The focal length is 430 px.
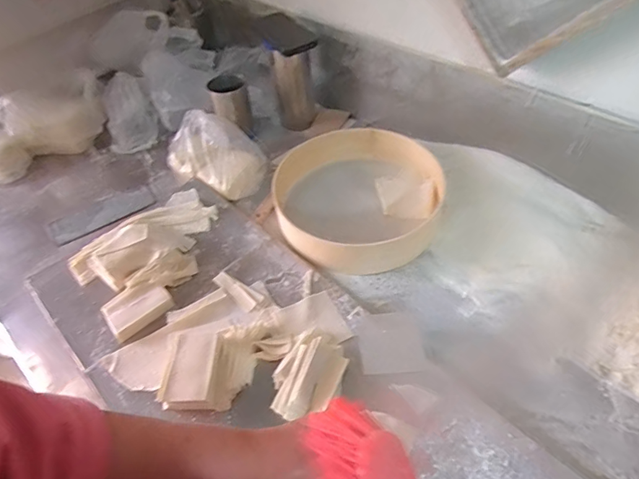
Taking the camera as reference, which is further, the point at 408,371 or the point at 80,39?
the point at 80,39

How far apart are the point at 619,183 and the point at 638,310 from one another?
193 millimetres

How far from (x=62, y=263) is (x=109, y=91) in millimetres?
480

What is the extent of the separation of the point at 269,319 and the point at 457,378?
27.3cm

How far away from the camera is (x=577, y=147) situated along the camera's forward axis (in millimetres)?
671

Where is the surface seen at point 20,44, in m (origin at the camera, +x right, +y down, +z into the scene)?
(-0.593, -0.387, 0.846)

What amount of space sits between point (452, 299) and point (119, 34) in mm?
950

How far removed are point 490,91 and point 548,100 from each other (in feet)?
0.32

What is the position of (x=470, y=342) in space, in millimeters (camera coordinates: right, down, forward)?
(217, 148, 613)

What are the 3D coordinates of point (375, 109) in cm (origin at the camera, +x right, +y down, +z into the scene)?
(12.5, -29.2, 95.3)

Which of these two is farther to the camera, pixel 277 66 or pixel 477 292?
pixel 277 66

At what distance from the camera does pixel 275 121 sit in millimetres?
1063

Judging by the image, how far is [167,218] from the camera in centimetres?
79.0

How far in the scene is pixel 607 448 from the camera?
1.693ft

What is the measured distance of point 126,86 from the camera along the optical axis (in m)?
1.02

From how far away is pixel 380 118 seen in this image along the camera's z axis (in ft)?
3.13

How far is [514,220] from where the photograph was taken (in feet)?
2.37

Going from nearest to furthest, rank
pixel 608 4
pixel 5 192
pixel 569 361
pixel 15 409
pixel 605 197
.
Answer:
pixel 15 409, pixel 608 4, pixel 569 361, pixel 605 197, pixel 5 192

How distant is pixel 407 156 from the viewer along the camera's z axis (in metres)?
0.83

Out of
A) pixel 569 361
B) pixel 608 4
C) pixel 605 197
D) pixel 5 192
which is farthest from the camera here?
pixel 5 192

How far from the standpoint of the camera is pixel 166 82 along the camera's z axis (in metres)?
0.97

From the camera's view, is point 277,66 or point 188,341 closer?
point 188,341

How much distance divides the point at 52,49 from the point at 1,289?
54.5cm
